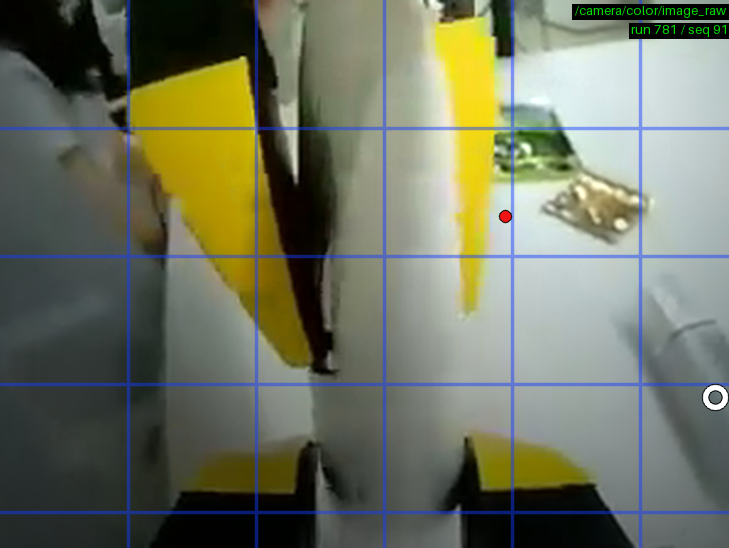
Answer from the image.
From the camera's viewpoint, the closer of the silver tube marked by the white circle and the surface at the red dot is the silver tube marked by the white circle.
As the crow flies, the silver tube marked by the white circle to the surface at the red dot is 20 centimeters.
